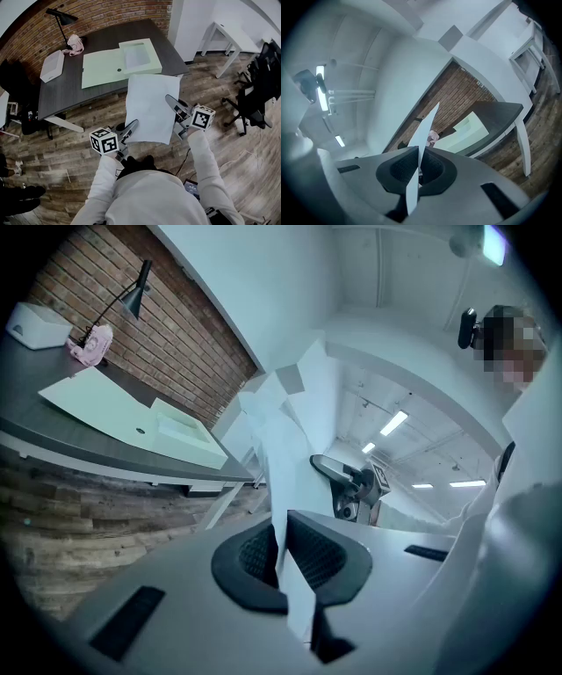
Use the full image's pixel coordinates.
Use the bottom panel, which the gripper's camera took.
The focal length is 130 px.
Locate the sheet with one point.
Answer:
[295, 446]

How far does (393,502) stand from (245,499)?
5828mm

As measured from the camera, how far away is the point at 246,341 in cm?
81.9

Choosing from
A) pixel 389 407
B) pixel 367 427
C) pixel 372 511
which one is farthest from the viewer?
pixel 367 427

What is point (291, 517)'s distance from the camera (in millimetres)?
96

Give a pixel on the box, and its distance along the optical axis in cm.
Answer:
(180,437), 30.4 cm

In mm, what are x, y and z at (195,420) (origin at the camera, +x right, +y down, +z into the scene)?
(-429, -140, 583)

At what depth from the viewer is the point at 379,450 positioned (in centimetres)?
466.6

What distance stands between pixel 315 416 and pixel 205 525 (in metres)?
2.521

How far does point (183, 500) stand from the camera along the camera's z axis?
3.372ft

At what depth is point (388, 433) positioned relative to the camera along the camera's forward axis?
2.934m

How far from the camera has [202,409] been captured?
1.001 metres

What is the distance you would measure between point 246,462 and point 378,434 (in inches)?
168.22

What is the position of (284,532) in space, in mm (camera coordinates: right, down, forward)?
(1, 66, 94)

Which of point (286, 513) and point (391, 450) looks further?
point (391, 450)

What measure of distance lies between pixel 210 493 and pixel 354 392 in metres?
3.657

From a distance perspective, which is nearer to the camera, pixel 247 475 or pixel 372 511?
pixel 372 511

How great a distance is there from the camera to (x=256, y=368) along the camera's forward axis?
1.181 metres

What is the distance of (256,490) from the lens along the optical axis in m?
2.547
